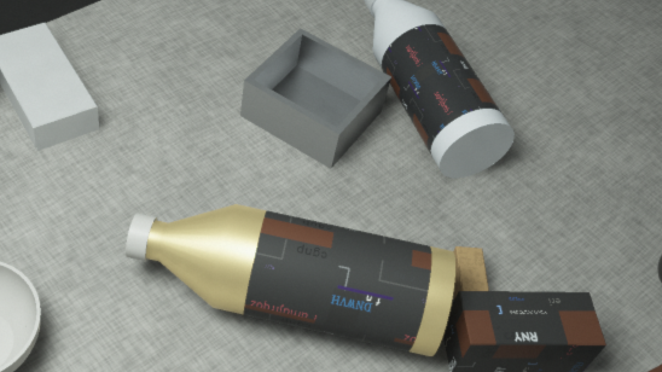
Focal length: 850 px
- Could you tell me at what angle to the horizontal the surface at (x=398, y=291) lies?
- 31 degrees.
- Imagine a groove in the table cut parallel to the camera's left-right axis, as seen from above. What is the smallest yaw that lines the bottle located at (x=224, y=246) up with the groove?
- 9 degrees.
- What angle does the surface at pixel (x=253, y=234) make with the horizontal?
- 5 degrees.
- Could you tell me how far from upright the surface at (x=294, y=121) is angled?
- 0 degrees.
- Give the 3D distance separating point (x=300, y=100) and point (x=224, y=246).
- 207 millimetres.
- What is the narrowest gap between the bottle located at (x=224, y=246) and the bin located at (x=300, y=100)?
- 87 millimetres.
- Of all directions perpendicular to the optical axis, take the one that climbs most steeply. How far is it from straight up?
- 50 degrees.
